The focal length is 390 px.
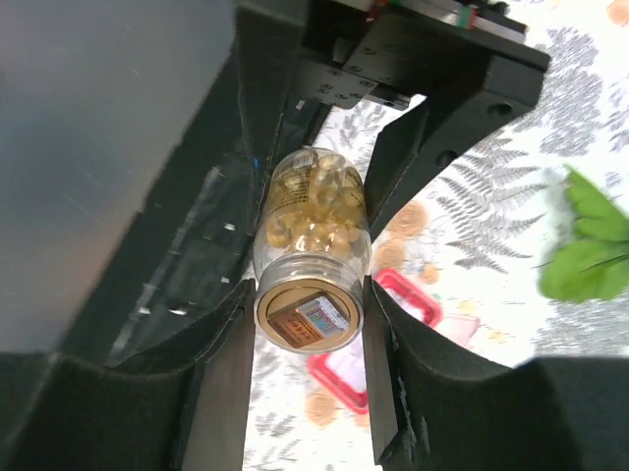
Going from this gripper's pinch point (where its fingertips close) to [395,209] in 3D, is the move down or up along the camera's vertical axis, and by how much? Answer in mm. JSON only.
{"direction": "up", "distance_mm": 33}

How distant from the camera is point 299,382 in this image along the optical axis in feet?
1.109

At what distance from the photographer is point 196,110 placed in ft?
1.353

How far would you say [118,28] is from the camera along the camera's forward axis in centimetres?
44.8

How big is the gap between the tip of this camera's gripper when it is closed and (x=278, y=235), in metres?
0.025

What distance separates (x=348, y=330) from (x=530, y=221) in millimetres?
330

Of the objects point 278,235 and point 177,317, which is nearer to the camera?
point 278,235

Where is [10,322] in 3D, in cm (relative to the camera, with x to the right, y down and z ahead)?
(-29.5, 8.0, 37.0)

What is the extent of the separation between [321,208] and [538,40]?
392mm

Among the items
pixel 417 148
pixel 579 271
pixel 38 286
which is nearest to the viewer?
pixel 417 148

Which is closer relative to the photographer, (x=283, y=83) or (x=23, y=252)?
(x=283, y=83)

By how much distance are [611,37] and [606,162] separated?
144 millimetres

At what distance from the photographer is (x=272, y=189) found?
179 mm

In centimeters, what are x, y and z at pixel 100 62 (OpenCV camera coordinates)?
(-24.6, -20.4, 43.8)

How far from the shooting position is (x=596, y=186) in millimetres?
332

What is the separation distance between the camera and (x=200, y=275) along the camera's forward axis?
0.370m

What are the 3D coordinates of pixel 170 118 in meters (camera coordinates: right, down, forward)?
(-0.155, -0.131, 0.412)

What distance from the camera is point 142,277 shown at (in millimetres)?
371

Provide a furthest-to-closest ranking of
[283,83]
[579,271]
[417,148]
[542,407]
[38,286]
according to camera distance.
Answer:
[38,286] → [579,271] → [417,148] → [283,83] → [542,407]

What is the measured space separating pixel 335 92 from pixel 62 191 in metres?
0.349

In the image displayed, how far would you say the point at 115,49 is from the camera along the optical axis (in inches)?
17.36

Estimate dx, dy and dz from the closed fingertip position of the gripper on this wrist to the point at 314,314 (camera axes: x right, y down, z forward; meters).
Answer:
(0.001, 0.007, -0.014)

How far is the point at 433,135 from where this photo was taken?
5.88 inches

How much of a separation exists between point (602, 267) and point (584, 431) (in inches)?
15.06

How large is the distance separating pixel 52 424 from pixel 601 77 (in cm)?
51.2

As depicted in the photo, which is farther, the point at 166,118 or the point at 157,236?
the point at 166,118

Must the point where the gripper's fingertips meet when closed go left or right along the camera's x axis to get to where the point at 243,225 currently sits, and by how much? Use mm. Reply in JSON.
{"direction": "left", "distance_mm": 69}
